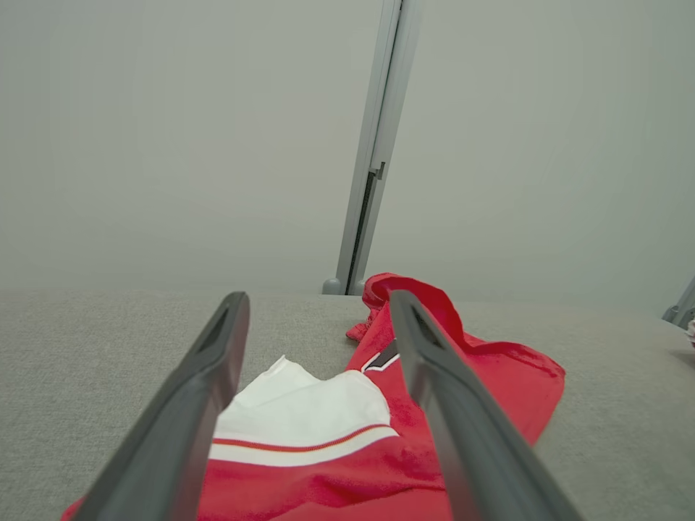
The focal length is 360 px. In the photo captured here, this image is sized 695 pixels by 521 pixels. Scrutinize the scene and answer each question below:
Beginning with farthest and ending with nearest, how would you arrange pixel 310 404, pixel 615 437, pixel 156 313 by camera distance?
pixel 156 313 > pixel 615 437 > pixel 310 404

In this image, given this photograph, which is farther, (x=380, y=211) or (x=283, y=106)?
(x=380, y=211)

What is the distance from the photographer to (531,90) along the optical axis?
0.706m

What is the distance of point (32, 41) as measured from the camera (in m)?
0.497

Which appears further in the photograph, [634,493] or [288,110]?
[288,110]

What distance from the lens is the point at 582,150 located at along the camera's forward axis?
778 millimetres

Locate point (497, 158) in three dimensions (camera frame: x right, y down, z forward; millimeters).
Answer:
(306, -209, 746)

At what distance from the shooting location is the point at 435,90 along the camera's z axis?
669 millimetres

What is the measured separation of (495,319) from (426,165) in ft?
1.228

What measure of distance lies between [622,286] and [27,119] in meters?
1.350

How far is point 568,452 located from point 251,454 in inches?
9.06

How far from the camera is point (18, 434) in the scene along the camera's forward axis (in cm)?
19.5

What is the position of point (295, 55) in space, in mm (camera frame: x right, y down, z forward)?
(-87, -344, 597)

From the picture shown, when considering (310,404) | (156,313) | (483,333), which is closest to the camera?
(310,404)

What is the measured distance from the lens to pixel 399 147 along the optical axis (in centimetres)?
69.5

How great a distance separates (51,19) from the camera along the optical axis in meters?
0.494

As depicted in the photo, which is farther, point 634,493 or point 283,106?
point 283,106

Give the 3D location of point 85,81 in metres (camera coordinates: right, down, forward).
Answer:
(-0.415, -0.285, 0.534)

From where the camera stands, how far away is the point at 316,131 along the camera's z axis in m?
0.650

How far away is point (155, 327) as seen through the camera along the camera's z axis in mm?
319

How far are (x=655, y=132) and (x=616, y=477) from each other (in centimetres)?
85.8

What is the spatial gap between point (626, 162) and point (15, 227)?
1249mm

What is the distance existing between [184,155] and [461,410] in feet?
2.167
